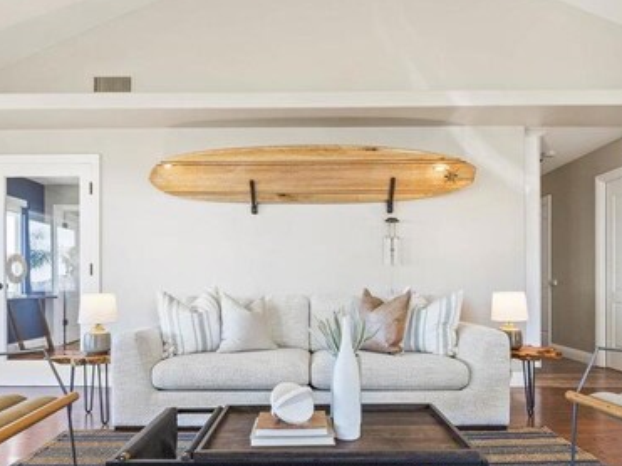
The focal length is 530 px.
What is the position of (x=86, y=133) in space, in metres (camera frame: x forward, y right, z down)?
(4.50, -1.85, -0.81)

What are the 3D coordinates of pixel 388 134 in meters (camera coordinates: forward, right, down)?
(4.45, 0.63, -0.79)

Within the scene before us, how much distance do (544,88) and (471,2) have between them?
92 cm

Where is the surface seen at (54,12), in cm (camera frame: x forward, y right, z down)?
(417, -192, -163)

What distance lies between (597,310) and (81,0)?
17.9 ft

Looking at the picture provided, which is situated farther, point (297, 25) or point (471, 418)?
point (297, 25)

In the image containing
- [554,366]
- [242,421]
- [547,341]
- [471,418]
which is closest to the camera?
[242,421]

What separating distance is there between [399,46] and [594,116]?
1.63 metres

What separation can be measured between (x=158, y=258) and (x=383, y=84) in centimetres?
233

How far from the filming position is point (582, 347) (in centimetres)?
582

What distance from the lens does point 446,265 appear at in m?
4.37

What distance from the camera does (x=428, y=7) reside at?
458cm

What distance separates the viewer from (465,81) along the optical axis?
4.51 m

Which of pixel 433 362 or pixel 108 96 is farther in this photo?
pixel 108 96

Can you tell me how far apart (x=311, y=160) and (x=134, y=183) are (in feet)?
4.88

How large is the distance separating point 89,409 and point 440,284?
9.21 feet

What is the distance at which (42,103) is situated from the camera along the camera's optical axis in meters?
3.98

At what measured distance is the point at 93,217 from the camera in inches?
175

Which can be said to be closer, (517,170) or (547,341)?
(517,170)

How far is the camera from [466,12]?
4576 mm

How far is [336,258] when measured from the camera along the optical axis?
4.37 meters

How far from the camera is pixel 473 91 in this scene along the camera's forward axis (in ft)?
13.3

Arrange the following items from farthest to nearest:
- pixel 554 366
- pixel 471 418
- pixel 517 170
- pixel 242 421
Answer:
pixel 554 366
pixel 517 170
pixel 471 418
pixel 242 421
